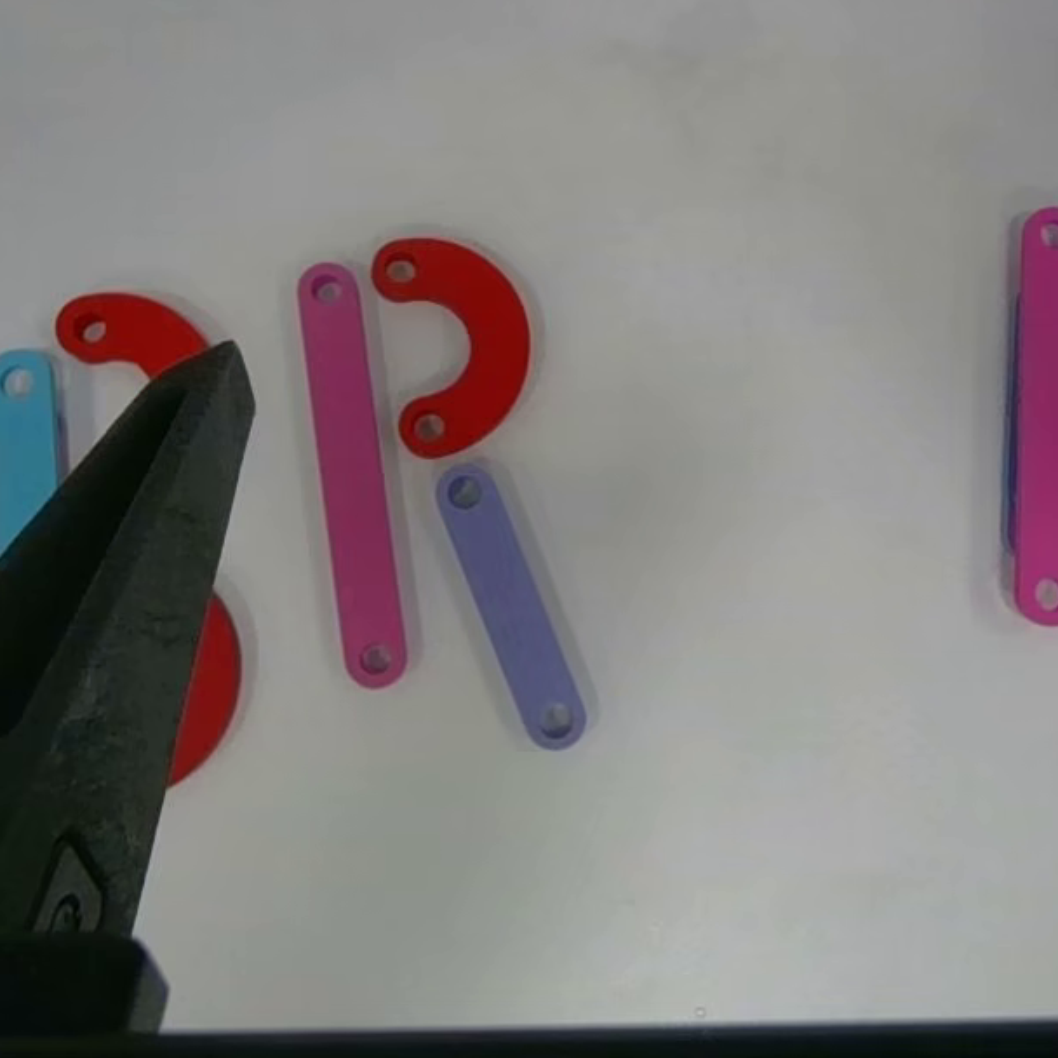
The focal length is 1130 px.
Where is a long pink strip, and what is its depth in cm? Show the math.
Pixel: (1051, 254)
Opposite edges: (1046, 623), (1051, 209)
Size in pixels = √((1051 - 1046)² + (623 - 209)²) = 414 px
Actual size ≈ 13.0 cm
Depth = focal length · actual size / size in pixels = 1130 · 13.0 / 414 = 35.5 cm
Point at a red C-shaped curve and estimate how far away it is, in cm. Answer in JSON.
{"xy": [434, 272], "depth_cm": 35.1}
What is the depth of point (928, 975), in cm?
31.5
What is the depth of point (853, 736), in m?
0.33
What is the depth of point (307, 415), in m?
0.34
